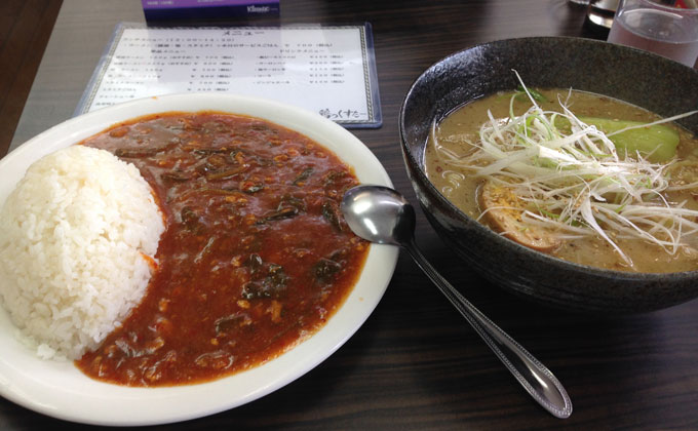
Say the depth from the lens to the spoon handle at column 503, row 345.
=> 37.0 cm or so.
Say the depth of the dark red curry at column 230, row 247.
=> 41.9 cm or so.
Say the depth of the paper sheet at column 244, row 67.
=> 62.2 cm or so.
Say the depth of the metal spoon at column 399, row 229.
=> 41.8 cm or so.
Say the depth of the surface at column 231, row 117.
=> 52.0 cm or so.
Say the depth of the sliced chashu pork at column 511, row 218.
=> 39.8 cm or so.
